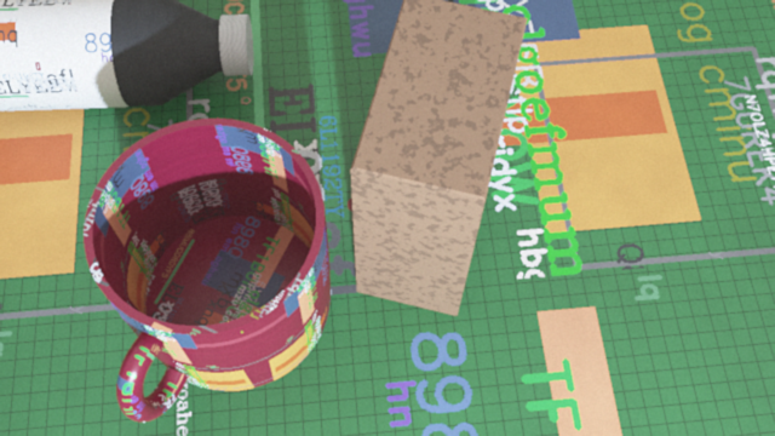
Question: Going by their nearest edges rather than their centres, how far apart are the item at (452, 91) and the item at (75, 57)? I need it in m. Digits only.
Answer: 0.080

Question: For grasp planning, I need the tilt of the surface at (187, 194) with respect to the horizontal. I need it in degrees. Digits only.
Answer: 89

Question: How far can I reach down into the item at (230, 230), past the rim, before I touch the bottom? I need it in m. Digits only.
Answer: 0.081

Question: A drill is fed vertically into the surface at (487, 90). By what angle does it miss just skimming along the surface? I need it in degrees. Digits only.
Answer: 90

